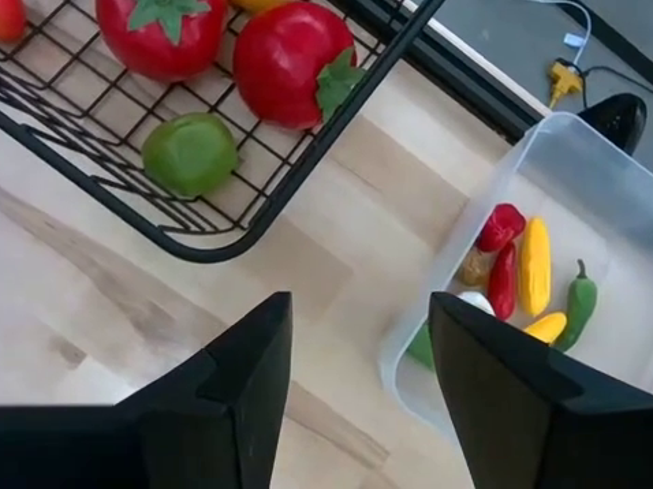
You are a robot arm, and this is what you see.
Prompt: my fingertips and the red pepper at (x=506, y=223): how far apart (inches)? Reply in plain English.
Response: The Euclidean distance from the gripper fingertips to the red pepper at (x=506, y=223) is 7.8 inches.

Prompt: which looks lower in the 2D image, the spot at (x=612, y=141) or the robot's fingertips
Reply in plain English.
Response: In the 2D image, the robot's fingertips appear lower than the spot at (x=612, y=141).

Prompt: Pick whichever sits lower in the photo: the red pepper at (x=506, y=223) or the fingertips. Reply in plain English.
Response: The fingertips are lower in the photo.

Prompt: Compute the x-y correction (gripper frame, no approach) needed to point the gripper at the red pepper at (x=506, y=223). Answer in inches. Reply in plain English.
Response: In the tool frame, pointing the fingers straight at the red pepper at (x=506, y=223) calls for a shift of 3.9 inches to the right and 1.3 inches down.

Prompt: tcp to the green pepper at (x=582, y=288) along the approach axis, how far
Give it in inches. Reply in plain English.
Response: The forward distance from the fingertips along the gripper's pointing direction to the green pepper at (x=582, y=288) is 6.4 inches.

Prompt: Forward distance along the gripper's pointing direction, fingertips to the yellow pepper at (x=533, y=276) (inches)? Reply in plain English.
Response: For the fingertips to be even with the yellow pepper at (x=533, y=276), the arm must advance 6.3 inches.

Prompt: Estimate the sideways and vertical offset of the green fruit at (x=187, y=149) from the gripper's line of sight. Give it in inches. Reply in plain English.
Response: Lining up the fingers on the green fruit at (x=187, y=149) means moving them 3.4 inches to the left and 0.7 inches up.

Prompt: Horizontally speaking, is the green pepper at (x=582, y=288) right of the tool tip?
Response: yes

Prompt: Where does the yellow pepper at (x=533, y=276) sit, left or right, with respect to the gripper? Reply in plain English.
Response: To reach the yellow pepper at (x=533, y=276), the hand has to go right.

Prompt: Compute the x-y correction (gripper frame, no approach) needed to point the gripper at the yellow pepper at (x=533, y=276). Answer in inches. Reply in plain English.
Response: The in-plane displacement from the gripper axis to the yellow pepper at (x=533, y=276) amounts to 4.7 inches to the right and 2.6 inches down.

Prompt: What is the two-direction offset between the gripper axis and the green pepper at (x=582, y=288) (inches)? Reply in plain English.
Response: The sideways and vertical offset from the gripper's axis to the green pepper at (x=582, y=288) is 6.1 inches to the right and 3.0 inches down.

